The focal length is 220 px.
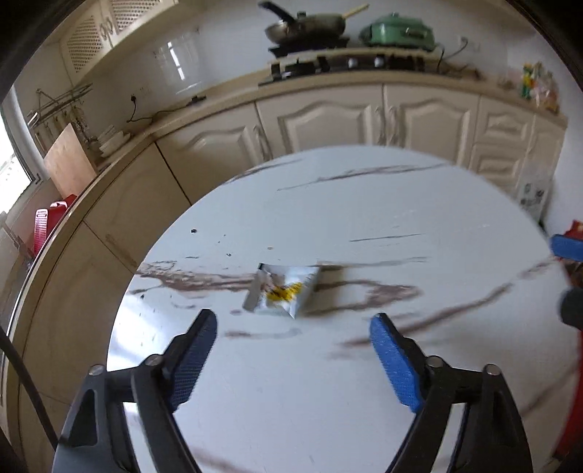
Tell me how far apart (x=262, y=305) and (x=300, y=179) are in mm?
212

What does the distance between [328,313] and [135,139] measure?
1.099m

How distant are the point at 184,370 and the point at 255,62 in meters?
1.318

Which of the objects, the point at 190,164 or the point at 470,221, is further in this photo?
the point at 190,164

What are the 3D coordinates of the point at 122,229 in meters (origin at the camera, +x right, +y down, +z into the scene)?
(-0.499, -0.073, 0.526)

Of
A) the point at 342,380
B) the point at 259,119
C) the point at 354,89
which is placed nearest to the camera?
the point at 342,380

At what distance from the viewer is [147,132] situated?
28.78 inches

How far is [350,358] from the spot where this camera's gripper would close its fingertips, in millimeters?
80

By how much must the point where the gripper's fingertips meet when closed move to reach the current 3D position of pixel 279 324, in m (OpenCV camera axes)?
(-0.013, 0.030, 0.074)

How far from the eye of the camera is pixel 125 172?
531 mm

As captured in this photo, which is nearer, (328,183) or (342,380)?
(342,380)

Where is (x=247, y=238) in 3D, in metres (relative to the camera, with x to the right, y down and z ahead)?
(-0.059, -0.021, 0.288)

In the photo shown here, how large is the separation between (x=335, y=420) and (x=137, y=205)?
2.462 ft

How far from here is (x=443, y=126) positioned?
0.596m

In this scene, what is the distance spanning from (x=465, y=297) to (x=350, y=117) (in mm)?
678

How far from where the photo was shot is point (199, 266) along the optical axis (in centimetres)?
27.9

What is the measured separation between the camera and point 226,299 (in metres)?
0.237

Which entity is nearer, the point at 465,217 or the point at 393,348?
the point at 393,348

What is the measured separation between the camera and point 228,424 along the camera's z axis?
0.153 m

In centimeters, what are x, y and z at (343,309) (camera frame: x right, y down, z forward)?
(4.5, 5.0, 19.9)

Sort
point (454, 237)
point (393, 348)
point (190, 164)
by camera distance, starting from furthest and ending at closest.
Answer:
1. point (190, 164)
2. point (454, 237)
3. point (393, 348)

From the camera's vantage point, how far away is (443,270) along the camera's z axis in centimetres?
19.2

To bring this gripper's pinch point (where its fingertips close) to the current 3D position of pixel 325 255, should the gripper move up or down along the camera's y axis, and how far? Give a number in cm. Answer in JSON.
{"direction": "up", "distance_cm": 3.3}

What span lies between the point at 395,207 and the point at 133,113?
5.179ft

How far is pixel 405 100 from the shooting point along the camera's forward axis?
551mm

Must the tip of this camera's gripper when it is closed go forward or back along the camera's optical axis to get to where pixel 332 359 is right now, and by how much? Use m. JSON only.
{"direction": "forward", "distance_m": 0.043}

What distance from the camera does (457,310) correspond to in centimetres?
16.4
